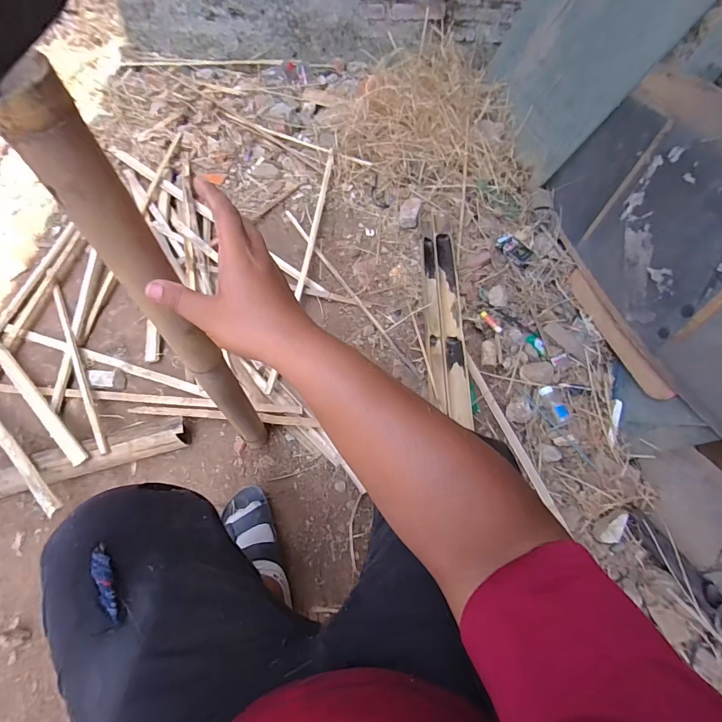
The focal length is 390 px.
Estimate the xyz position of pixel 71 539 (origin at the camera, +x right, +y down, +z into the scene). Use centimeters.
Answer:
(-28.7, 17.7, 38.4)

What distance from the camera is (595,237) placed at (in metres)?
1.069

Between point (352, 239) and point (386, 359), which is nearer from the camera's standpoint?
point (386, 359)

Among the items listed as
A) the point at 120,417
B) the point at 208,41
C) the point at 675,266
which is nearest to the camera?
the point at 675,266

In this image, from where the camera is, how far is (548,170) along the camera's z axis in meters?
1.299

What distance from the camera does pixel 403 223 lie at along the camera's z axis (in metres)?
1.226

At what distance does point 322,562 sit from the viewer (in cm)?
78.6

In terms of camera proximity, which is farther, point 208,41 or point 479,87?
point 208,41

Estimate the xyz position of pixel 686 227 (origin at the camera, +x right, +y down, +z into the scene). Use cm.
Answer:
(66.2, -27.3, 79.0)

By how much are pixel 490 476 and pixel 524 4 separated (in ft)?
6.612

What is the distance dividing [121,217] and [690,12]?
55.31 inches

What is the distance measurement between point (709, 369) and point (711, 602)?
45.5 centimetres

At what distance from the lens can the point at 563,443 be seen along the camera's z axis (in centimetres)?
91.0

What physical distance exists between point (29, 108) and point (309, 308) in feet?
2.925

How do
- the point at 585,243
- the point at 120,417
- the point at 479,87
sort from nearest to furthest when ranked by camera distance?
the point at 120,417
the point at 585,243
the point at 479,87

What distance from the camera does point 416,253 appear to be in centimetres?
119.1

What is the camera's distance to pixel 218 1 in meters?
1.585

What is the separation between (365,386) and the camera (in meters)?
0.282

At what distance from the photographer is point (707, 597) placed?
76.4cm

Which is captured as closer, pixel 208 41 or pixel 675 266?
pixel 675 266

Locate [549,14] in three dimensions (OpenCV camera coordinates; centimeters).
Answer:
(66.7, -122.5, 137.2)

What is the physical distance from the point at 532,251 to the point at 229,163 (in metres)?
1.064

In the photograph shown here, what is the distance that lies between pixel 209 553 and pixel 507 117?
172.3 cm
